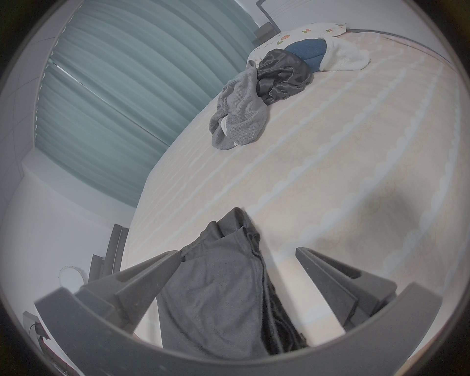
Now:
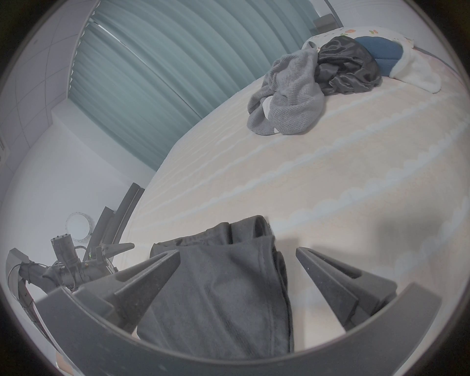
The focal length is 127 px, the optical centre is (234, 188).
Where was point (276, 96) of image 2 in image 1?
[229, 116]
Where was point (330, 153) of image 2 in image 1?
[276, 149]
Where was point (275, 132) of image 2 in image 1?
[234, 145]
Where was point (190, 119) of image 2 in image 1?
[158, 149]
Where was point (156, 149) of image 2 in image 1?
[130, 185]
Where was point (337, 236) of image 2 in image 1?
[292, 202]
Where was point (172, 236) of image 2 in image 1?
hidden
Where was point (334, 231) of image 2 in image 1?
[290, 199]
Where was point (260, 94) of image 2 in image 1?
[217, 116]
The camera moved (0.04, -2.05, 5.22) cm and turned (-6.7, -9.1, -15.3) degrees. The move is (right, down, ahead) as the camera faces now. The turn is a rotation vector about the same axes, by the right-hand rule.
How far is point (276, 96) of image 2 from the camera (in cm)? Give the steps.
Same point in image 1: (229, 116)
Lens distortion: too large to triangulate
Depth ≈ 20.1 cm
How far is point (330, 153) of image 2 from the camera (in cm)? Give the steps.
Same point in image 1: (276, 149)
Lens distortion: too large to triangulate
Depth ≈ 13.6 cm
